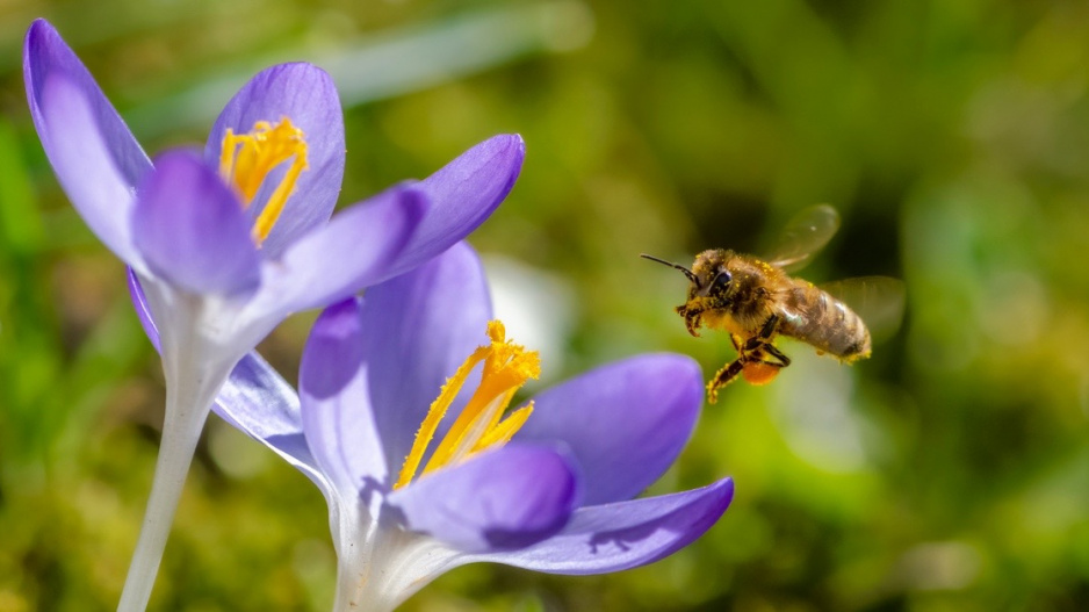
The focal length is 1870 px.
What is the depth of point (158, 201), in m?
0.104
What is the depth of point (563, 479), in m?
0.106
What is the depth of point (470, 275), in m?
0.133
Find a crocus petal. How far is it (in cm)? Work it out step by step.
Position in the image: (622, 532)
Edges: (460, 562), (729, 504)
Apparent span = √((729 − 460)² + (562 − 504)²) = 275 px
True span ≈ 1.7 cm
Distance from the camera = focal length × true span ÷ apparent span = 1870 × 1.7 ÷ 275 = 11.6 cm
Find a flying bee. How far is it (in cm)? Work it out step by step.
Position in the image: (783, 302)
Edges: (678, 309), (901, 295)
Apparent span = √((901 − 678)² + (309 − 295)²) = 223 px
True span ≈ 1.7 cm
Distance from the camera = focal length × true span ÷ apparent span = 1870 × 1.7 ÷ 223 = 14.3 cm
